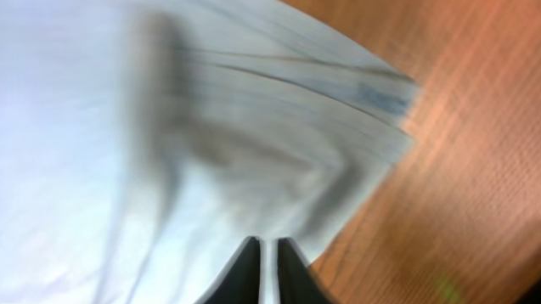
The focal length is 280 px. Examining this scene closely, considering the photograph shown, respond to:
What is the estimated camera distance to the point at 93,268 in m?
0.171

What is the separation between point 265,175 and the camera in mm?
149

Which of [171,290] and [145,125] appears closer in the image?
[145,125]

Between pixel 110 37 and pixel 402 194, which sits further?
pixel 402 194

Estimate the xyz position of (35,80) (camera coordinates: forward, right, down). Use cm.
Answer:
(12.6, -11.0, -3.4)

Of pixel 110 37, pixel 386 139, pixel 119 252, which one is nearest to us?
pixel 110 37

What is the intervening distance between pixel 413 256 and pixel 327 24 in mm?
149

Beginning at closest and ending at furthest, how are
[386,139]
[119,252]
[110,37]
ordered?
[110,37] → [386,139] → [119,252]

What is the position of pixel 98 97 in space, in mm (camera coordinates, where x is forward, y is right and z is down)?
(130, -82, -26)

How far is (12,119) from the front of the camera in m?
0.133

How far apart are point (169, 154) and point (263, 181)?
0.052 metres

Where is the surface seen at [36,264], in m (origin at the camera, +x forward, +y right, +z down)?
(0.169, -0.146, 0.070)

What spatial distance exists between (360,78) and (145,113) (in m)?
0.105

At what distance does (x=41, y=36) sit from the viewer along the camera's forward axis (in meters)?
0.119

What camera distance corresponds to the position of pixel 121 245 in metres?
0.165

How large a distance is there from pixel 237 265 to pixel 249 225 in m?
0.092

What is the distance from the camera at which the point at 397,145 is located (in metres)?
0.145

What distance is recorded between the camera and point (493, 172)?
153mm

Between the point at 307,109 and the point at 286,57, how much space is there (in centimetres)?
2.7

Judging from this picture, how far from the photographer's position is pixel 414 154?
14.7 centimetres

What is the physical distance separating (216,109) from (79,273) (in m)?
0.142

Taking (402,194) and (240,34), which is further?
(402,194)

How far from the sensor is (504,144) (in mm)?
146
